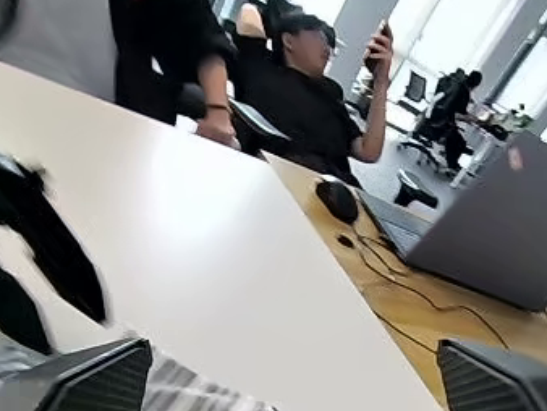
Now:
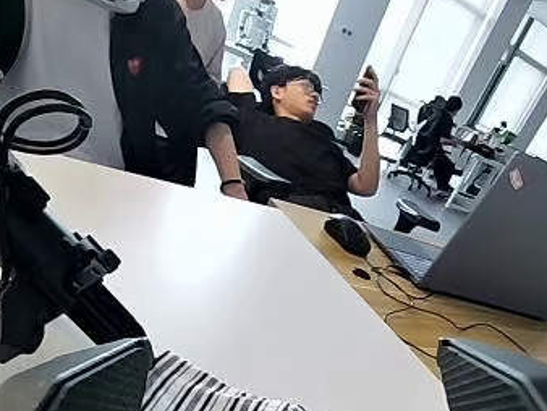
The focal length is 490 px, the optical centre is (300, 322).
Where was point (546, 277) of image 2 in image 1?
[535, 266]
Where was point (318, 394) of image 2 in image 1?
[273, 360]
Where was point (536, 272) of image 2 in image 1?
[525, 260]
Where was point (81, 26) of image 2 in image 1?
out of view
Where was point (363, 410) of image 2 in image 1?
[319, 382]
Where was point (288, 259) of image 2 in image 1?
[269, 217]
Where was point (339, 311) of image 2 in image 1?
[313, 277]
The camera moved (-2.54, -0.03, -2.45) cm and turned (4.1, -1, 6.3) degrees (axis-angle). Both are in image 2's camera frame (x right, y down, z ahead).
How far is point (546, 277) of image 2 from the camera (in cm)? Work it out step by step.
Match in image 1: (535, 266)
Lens distortion: small
Without the rotation = (535, 266) rotated by (-4.1, 1, -6.3) degrees = (538, 275)
Disparity in x = 538 - 546 = -8 px, too small to triangulate
Depth ≈ 82.8 cm
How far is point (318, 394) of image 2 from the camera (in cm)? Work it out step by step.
Match in image 1: (273, 360)
Lens distortion: small
Without the rotation = (273, 360) rotated by (-4.1, 1, -6.3) degrees = (288, 398)
Disparity in x = 288 - 318 = -30 px
Pixels from centre = 288 - 300 = -12 px
Depth = (focal length · move right - pixels from centre · move ahead) / disparity = (490 · (-2.54) - (-12) · (-2.45)) / (-30) = (-1244.6 - 29.4) / (-30) = -1274 / (-30) = 42.5 cm
